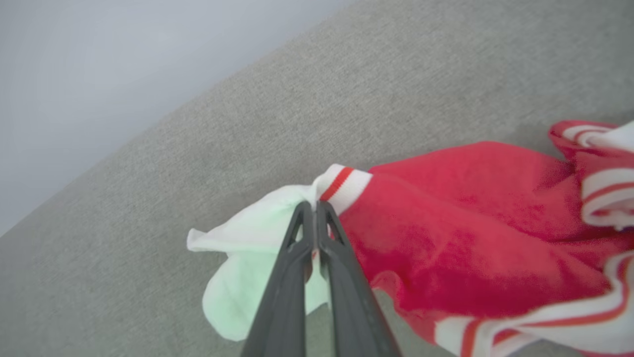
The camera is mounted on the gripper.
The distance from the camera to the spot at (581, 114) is 6.7 in.
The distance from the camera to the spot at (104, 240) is 7.8 in.
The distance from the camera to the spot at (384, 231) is 4.6 in.
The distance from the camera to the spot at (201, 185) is 7.8 in.
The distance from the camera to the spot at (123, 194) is 8.2 in.
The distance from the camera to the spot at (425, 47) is 8.0 in.
